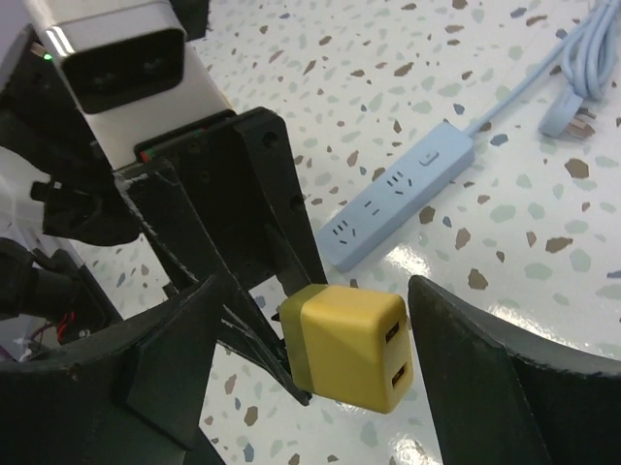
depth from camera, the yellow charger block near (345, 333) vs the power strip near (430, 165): closer
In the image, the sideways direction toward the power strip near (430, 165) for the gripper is right.
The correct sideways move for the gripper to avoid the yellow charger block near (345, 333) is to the left.
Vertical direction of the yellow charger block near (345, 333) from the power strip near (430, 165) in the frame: down
